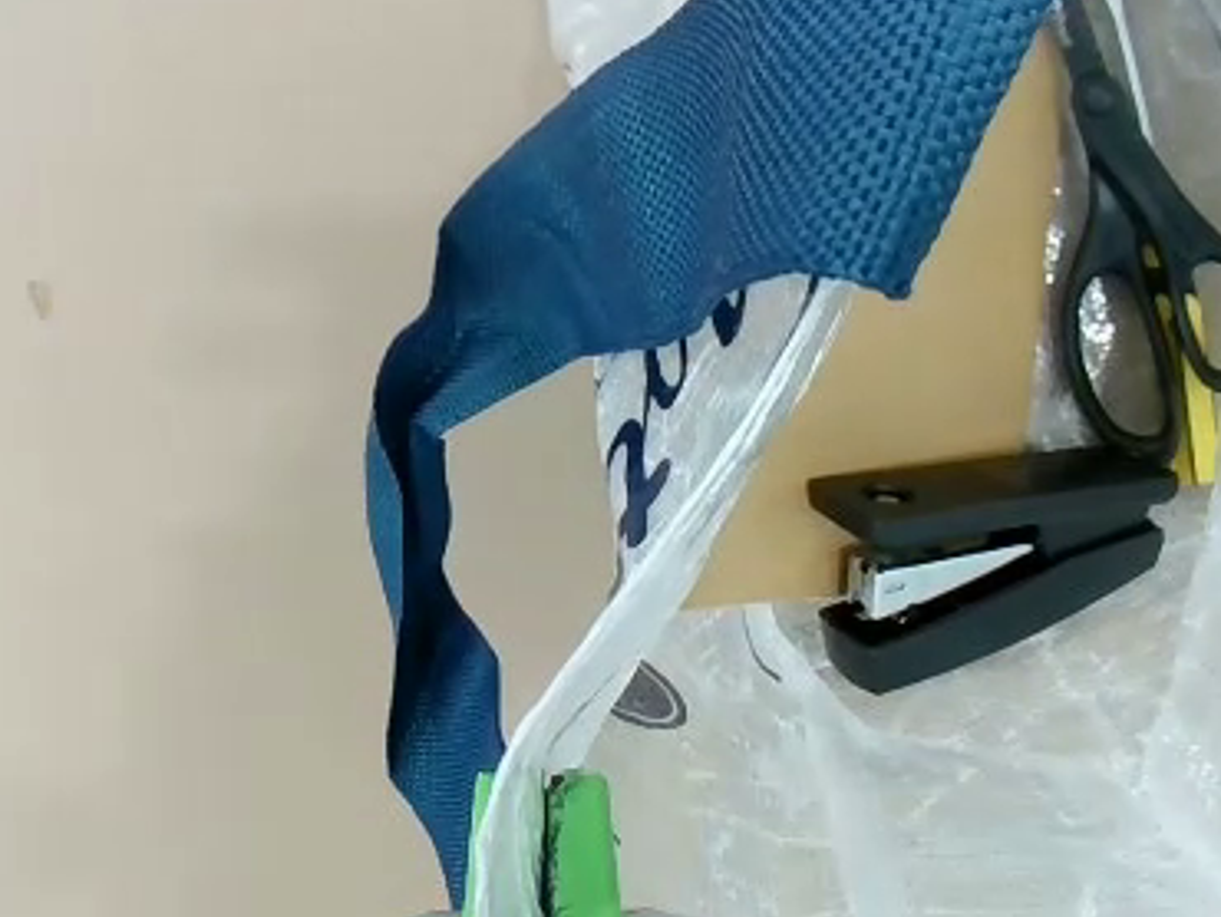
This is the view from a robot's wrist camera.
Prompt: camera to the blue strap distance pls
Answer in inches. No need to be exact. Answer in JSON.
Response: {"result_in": 4}

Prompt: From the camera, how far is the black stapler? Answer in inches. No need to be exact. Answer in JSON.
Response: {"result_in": 13}

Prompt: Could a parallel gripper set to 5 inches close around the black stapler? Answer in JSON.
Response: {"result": true}

